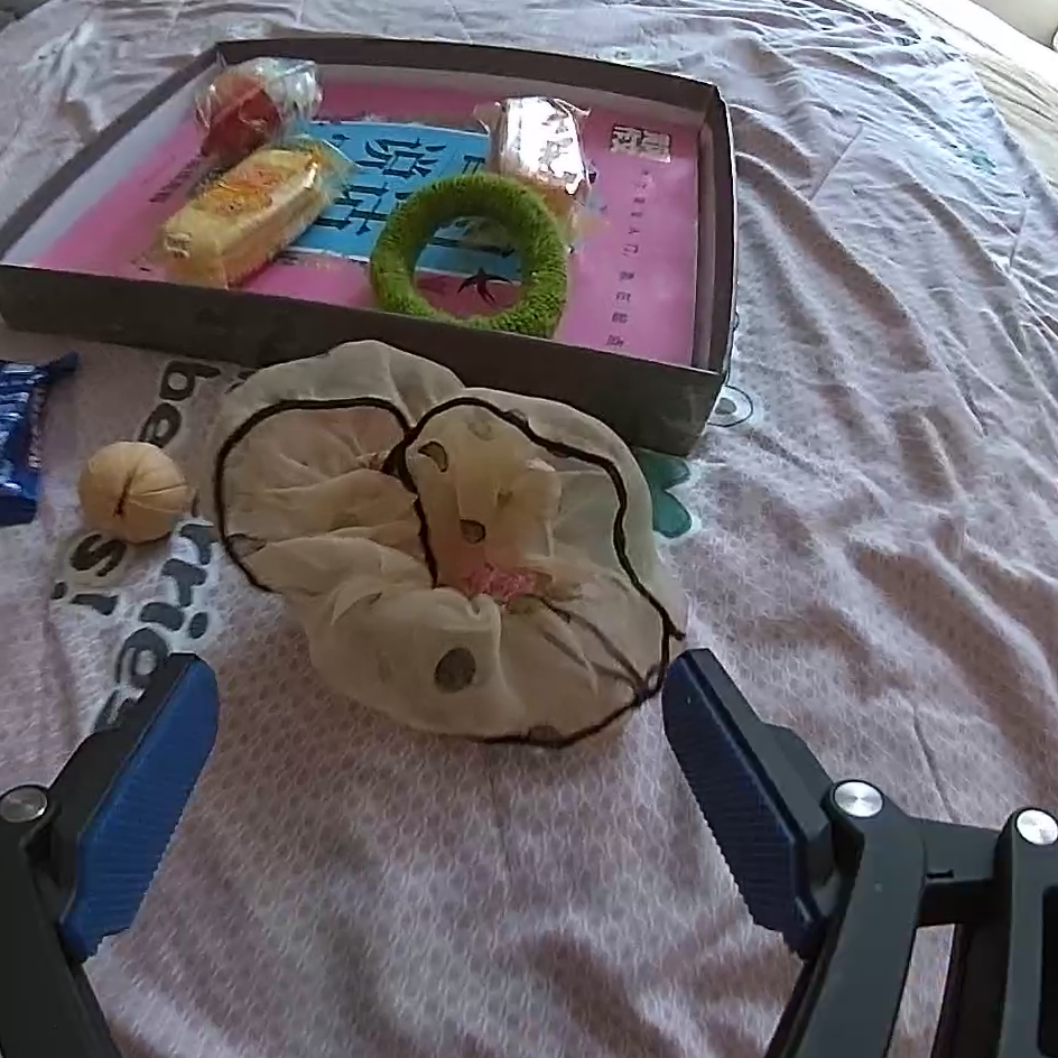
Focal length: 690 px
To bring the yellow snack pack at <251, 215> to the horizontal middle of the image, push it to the right.
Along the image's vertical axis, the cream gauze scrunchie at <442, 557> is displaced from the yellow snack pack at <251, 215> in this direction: down.
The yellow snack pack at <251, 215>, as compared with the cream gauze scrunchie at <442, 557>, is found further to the left in the image.
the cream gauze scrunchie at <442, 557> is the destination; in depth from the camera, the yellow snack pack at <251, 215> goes closer
